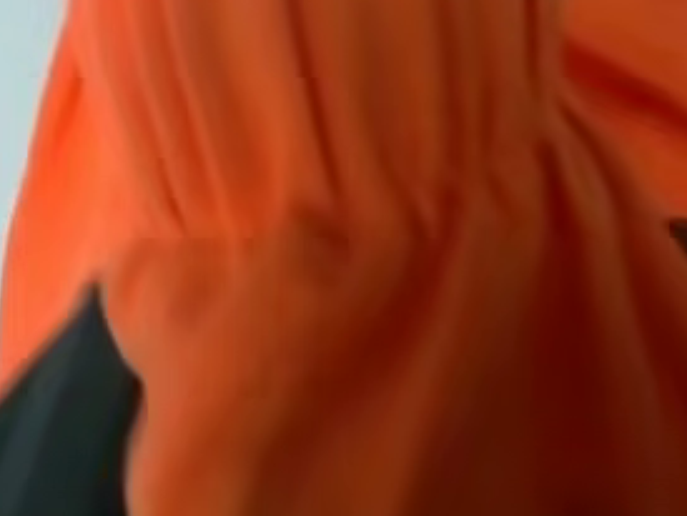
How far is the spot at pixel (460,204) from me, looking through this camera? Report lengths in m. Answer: approximately 0.07m
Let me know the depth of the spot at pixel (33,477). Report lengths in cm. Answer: approximately 6cm
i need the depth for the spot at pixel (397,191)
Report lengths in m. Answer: approximately 0.07m
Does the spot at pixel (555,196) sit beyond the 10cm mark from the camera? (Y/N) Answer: N
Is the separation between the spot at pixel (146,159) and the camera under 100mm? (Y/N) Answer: Y
